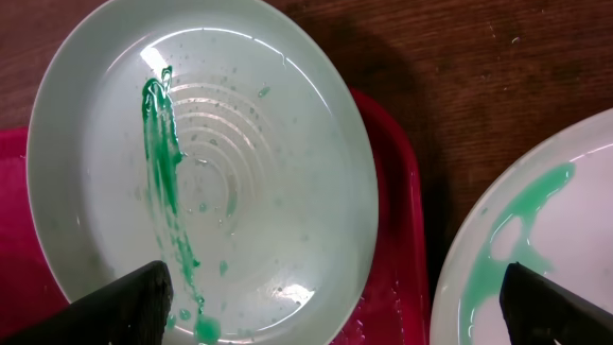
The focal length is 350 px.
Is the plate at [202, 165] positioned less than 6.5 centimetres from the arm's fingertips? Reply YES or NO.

NO

